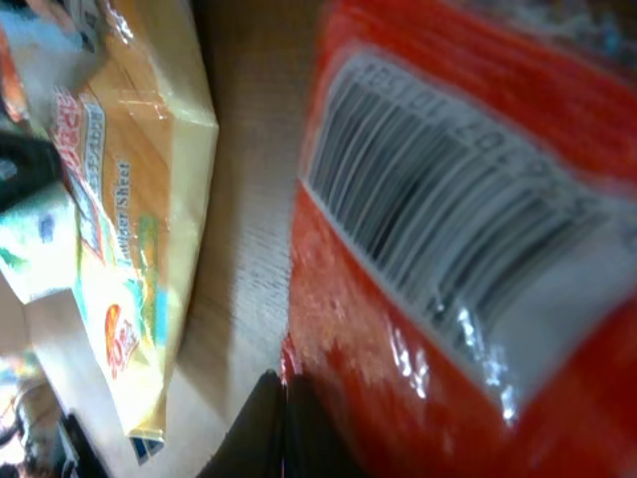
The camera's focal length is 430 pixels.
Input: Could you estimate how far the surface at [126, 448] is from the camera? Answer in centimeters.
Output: 34.3 cm or so.
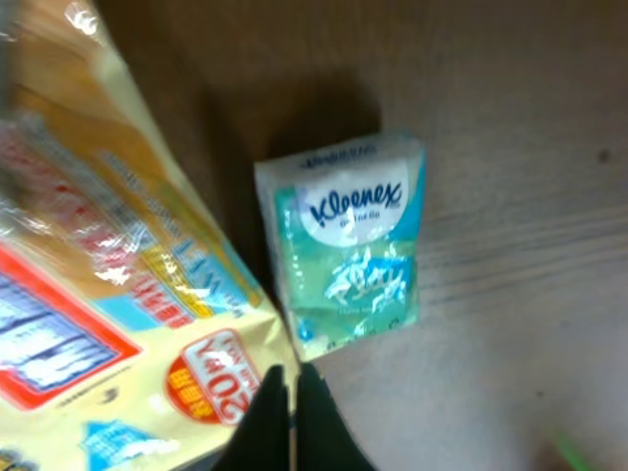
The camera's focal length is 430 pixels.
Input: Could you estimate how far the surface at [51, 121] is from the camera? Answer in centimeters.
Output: 9.6 cm or so.
